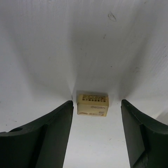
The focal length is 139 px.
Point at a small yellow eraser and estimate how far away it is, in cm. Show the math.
Location: (92, 104)
Endpoints: (77, 104), (108, 106)
Size in pixels = √((108 - 77)² + (106 - 104)²) = 31 px
Real size ≈ 3.1 cm
Distance = focal length · real size / size in pixels = 139 · 3.1 / 31 = 13.9 cm
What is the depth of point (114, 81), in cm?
13.3
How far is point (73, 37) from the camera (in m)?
0.10
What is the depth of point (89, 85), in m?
0.14
